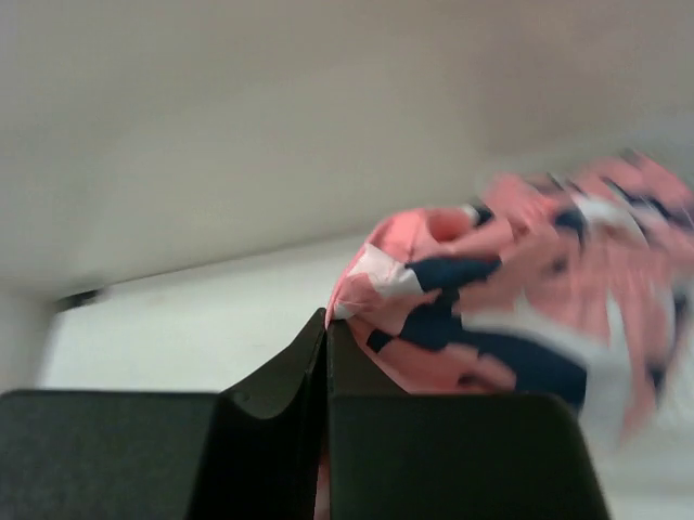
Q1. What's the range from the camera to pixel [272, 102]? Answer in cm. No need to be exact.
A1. 42 cm

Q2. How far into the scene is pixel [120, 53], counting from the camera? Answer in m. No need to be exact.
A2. 0.37 m

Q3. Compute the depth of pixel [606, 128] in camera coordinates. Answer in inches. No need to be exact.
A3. 18 in

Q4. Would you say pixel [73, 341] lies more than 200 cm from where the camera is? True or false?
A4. false

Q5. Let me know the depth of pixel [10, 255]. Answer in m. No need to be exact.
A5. 0.74 m

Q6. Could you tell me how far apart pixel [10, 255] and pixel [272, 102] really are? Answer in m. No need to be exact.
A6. 0.63 m

